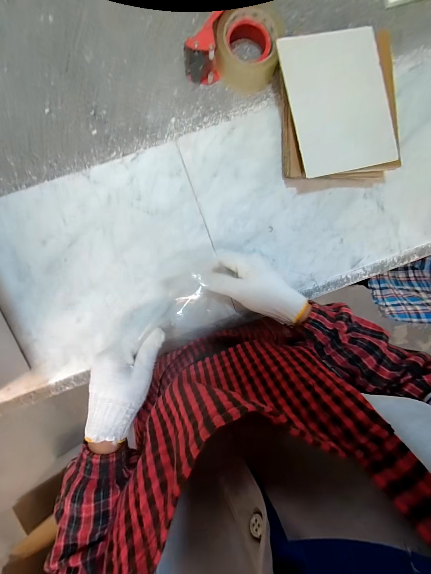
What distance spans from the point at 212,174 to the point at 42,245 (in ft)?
0.968

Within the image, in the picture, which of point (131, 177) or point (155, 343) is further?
point (131, 177)

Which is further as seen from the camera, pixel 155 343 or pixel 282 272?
pixel 282 272

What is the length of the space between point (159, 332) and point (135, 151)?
0.983ft

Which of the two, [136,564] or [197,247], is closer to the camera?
[136,564]

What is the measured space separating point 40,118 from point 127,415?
46.6cm

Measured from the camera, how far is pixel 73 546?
245 mm

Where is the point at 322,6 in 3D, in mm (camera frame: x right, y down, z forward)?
(189, -495, 429)

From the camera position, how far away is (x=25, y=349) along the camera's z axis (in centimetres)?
38.9

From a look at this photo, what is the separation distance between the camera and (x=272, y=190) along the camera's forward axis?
0.409 meters

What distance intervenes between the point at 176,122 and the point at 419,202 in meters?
0.452

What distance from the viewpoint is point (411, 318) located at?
2.179ft

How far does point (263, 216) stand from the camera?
41.1 cm

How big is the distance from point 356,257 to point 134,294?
38.9cm

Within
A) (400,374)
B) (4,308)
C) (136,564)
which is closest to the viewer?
(136,564)

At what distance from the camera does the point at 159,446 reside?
0.191 m

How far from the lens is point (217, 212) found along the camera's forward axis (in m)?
0.406

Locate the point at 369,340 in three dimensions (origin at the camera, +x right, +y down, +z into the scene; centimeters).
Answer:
(18.8, 6.5, 29.6)

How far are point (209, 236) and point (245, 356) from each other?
8.29 inches

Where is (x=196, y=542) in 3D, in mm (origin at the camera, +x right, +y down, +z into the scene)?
(-11, 151, 144)

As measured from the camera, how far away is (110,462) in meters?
0.260

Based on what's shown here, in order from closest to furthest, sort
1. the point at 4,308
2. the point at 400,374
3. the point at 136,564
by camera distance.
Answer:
the point at 136,564 < the point at 400,374 < the point at 4,308

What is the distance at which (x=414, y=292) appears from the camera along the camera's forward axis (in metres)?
0.597
